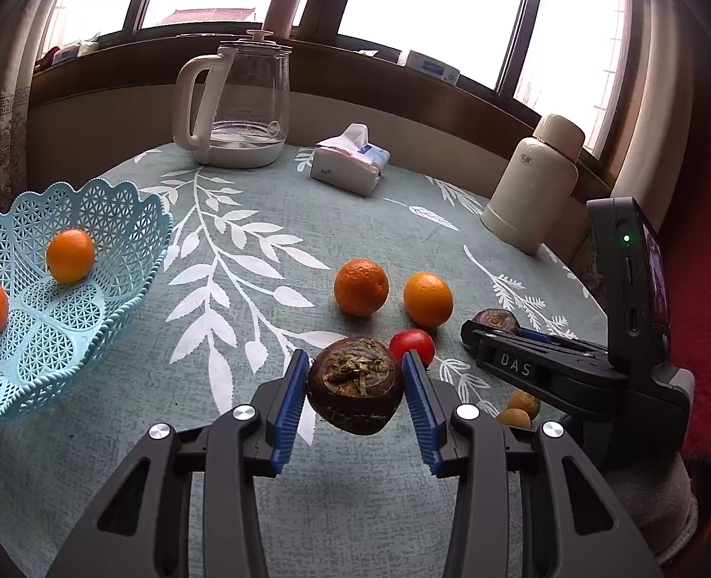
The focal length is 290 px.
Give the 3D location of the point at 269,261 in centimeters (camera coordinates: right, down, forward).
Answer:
(-7.1, -2.3, 23.0)

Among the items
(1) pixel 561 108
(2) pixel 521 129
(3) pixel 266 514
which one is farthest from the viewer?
(1) pixel 561 108

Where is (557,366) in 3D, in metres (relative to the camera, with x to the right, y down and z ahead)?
(0.089, 0.034, 0.103)

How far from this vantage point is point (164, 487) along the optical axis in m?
0.04

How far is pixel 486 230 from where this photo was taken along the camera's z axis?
0.44m

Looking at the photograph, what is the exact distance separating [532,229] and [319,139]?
18.07 inches

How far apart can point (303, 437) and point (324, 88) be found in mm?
616

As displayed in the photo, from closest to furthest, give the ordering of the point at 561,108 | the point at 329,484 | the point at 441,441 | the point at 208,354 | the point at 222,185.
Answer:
the point at 441,441 < the point at 329,484 < the point at 208,354 < the point at 222,185 < the point at 561,108

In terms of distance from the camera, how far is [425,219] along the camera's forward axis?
38.5 centimetres

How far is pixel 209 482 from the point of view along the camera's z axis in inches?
1.89

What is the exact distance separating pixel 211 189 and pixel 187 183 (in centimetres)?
3.5

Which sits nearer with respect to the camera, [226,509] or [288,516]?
[226,509]

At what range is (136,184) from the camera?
25.0 cm

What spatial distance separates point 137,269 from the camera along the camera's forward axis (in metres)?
0.15

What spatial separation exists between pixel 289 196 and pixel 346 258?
0.371 feet

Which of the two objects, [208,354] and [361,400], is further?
[208,354]

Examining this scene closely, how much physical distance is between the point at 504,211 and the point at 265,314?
425 millimetres

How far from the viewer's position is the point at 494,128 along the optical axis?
579 mm

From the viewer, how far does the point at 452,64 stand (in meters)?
0.60

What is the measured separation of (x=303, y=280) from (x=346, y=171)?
0.22m

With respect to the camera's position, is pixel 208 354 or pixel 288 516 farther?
pixel 208 354

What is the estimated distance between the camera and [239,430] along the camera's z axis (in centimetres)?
6.7

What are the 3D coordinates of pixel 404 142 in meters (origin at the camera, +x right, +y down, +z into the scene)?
(0.110, -0.329, 0.591)
